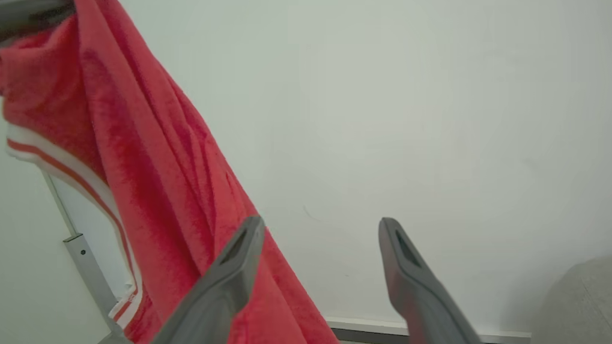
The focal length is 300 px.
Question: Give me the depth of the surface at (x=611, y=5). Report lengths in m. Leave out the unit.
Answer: 0.368

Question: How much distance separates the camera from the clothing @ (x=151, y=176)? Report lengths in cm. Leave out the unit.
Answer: 16.0

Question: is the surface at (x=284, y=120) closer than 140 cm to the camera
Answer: Yes

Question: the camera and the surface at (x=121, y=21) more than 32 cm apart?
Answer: No

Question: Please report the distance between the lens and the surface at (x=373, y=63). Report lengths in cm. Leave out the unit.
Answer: 51.2

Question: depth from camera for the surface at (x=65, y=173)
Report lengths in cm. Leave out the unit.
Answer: 16.0

